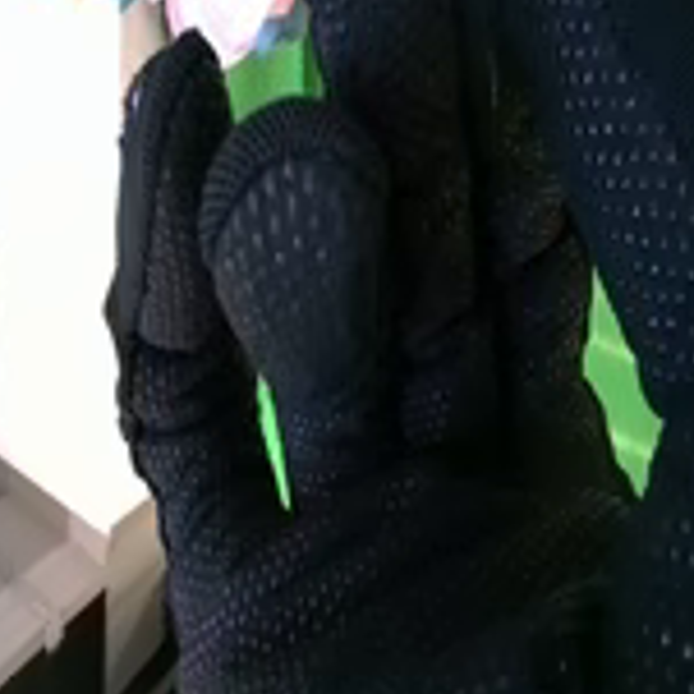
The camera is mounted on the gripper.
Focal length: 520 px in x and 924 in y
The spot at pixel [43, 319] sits 343.8 centimeters from the camera.
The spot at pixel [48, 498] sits 372.5 centimeters from the camera.
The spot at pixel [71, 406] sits 347.9 centimeters from the camera.
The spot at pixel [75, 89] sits 313.7 centimeters from the camera.
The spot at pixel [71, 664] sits 346.1 centimeters from the camera.
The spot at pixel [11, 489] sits 386.9 centimeters from the camera.
